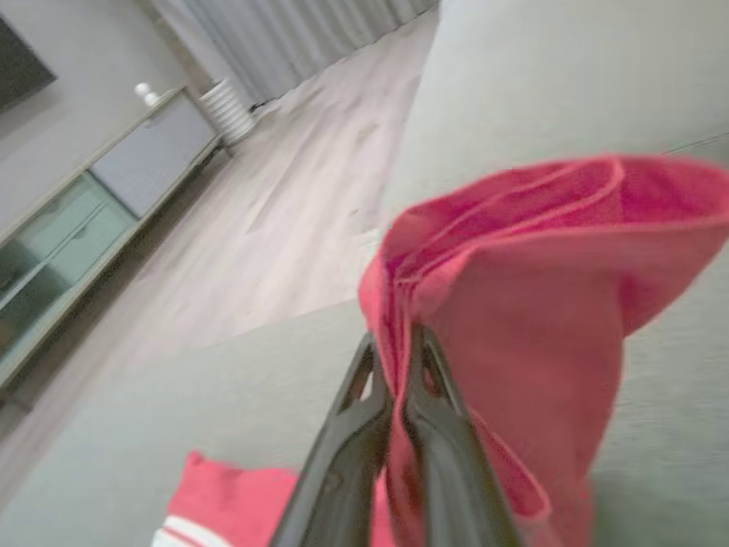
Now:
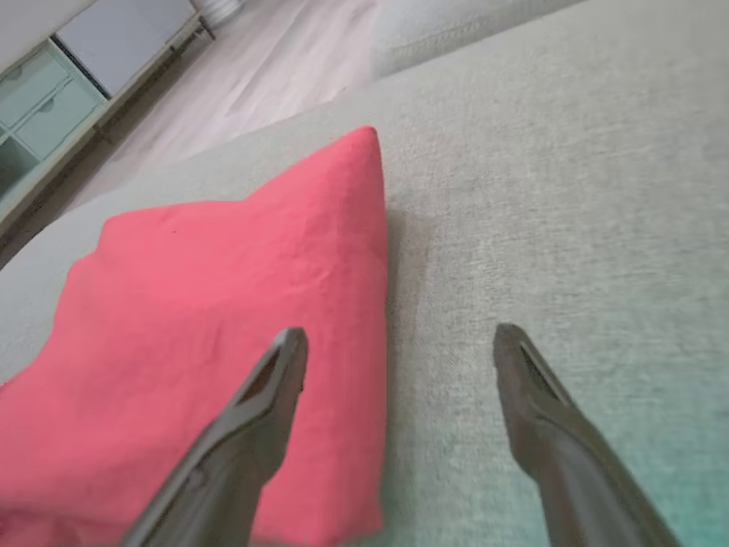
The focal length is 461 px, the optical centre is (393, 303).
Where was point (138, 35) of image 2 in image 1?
[164, 161]
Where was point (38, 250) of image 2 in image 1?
[92, 436]
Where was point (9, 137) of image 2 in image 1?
[45, 265]
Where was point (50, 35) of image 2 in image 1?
[85, 168]
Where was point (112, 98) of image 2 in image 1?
[141, 219]
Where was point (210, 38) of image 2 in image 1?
[228, 156]
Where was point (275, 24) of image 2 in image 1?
[287, 143]
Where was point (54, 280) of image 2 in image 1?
[113, 485]
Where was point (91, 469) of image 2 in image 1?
out of view
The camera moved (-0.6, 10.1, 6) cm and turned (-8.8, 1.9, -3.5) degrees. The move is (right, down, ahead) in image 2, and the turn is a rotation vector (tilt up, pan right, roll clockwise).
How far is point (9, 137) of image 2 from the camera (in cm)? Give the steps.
Same point in image 1: (45, 265)
Lens distortion: too large to triangulate
Depth ≈ 168.3 cm
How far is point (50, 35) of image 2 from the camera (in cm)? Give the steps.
Same point in image 1: (85, 168)
Lens distortion: too large to triangulate
Depth ≈ 181.9 cm
